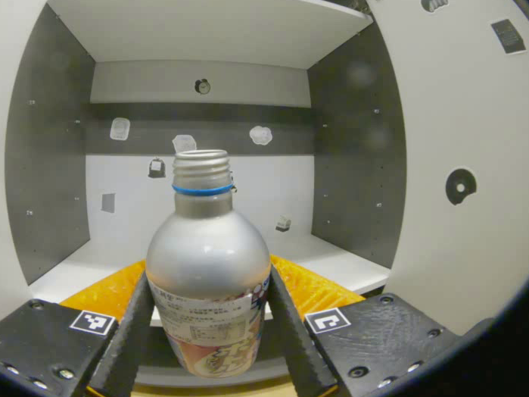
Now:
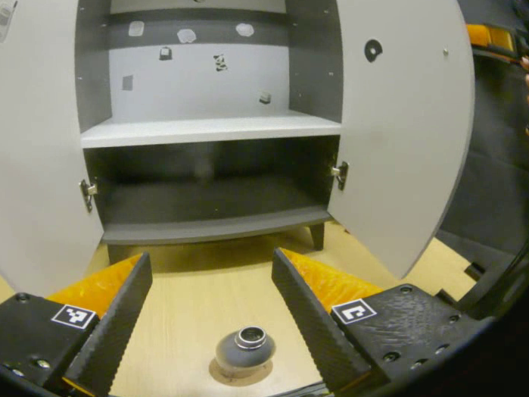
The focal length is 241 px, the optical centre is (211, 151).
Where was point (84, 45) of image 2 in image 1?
[34, 160]
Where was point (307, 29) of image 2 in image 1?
[340, 130]
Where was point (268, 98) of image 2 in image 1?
[286, 224]
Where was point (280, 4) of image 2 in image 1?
[304, 94]
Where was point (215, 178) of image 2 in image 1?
hidden
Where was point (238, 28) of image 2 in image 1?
[251, 133]
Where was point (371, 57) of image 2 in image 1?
[456, 197]
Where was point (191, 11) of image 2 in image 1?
[191, 107]
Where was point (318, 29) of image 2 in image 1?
[362, 137]
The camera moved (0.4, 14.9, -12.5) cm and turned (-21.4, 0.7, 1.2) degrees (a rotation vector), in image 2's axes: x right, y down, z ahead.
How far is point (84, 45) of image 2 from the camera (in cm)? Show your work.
Match in image 1: (34, 160)
Lens distortion: too large to triangulate
Estimated depth: about 36.1 cm
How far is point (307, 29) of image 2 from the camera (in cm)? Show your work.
Match in image 1: (340, 130)
Lens distortion: too large to triangulate
Estimated depth: about 47.1 cm
